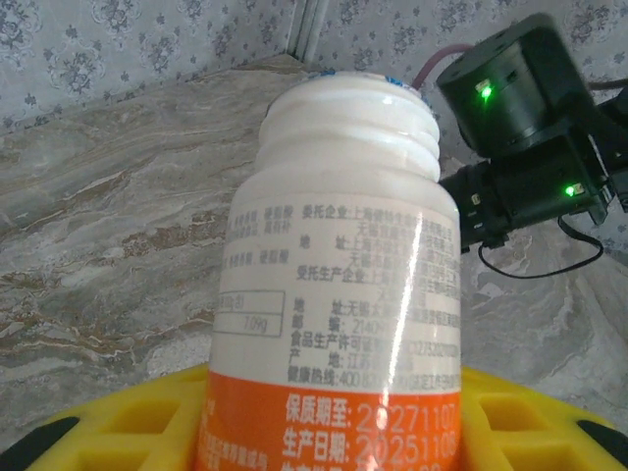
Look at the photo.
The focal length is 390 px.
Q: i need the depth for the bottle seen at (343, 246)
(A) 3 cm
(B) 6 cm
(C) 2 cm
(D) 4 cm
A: B
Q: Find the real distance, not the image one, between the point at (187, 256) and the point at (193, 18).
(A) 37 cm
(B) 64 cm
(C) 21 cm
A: A
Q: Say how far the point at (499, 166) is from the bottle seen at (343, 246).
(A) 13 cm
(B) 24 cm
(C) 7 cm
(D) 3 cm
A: B
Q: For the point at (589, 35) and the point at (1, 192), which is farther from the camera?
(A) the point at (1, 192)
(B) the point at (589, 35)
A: B
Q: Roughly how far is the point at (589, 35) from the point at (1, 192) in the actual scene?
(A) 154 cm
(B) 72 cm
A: B
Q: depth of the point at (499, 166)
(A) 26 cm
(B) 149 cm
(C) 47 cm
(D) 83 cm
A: A
